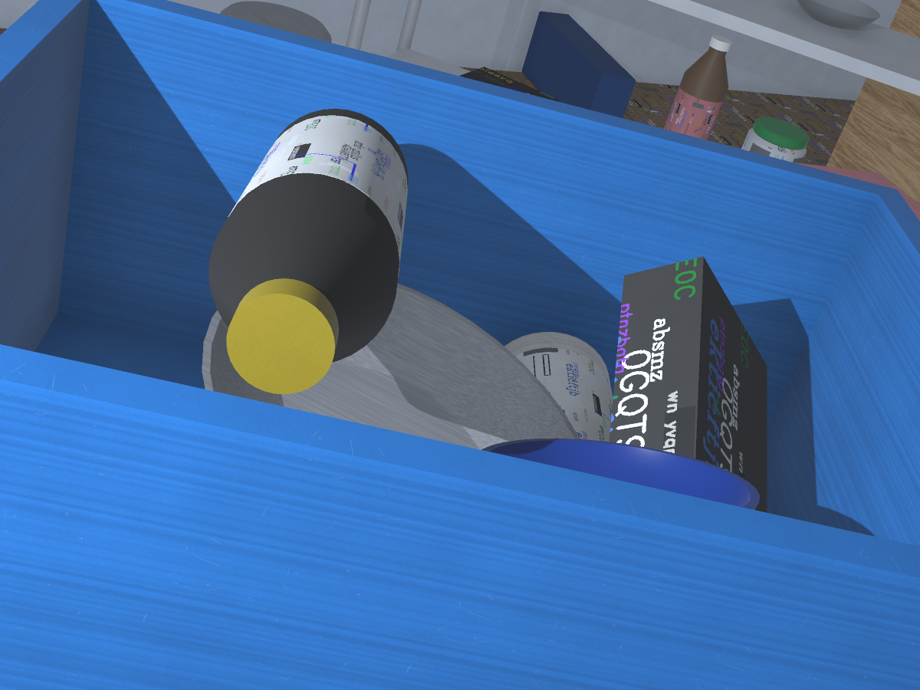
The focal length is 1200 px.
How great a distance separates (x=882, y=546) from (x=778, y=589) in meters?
0.032

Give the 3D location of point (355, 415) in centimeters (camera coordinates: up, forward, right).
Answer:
(-2.8, 47.0, -4.1)

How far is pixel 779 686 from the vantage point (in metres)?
0.339

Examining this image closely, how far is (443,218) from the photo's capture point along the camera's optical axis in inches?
22.81

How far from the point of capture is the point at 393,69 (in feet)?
1.774

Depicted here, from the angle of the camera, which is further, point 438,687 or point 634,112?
point 634,112

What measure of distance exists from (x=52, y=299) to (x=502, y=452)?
0.273 metres

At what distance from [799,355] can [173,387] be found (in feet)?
1.313

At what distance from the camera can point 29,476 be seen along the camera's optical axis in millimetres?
303

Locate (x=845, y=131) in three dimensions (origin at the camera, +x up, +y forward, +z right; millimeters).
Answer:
(518, 2913, 934)

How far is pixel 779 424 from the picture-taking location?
0.624m

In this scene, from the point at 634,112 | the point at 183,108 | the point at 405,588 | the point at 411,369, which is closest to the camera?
the point at 405,588

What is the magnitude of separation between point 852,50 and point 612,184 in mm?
1142

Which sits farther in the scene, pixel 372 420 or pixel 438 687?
pixel 372 420

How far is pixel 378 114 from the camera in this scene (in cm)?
55.2

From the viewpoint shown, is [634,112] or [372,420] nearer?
[372,420]

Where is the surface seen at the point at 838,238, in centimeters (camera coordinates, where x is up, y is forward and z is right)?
(5.1, 58.2, 18.3)

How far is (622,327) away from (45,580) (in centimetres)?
26.6

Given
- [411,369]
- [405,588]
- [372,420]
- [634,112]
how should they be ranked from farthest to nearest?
[634,112]
[411,369]
[372,420]
[405,588]

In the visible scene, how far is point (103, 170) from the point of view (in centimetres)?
56.8

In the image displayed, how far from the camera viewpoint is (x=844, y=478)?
0.539 meters

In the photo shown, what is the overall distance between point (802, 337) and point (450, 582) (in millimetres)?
348

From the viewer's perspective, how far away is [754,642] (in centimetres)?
33.0
